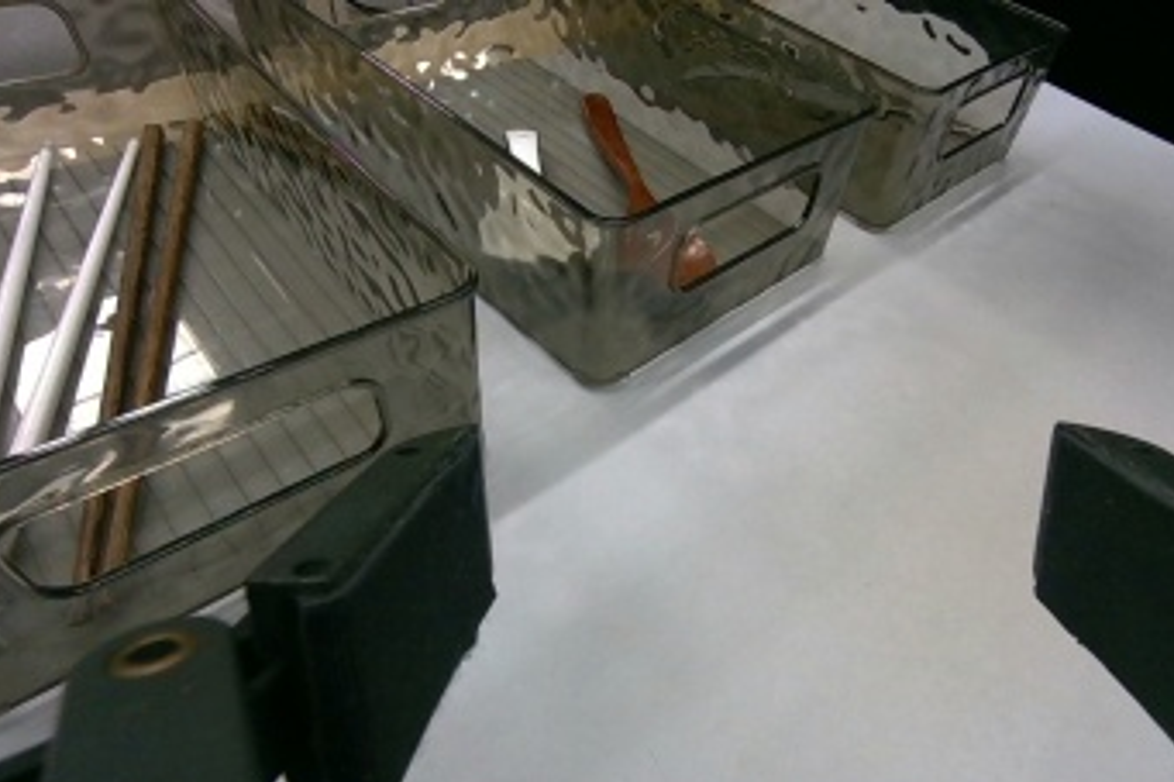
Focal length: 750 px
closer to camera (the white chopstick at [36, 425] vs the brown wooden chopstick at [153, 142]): The white chopstick.
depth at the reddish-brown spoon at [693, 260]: 0.316 m.
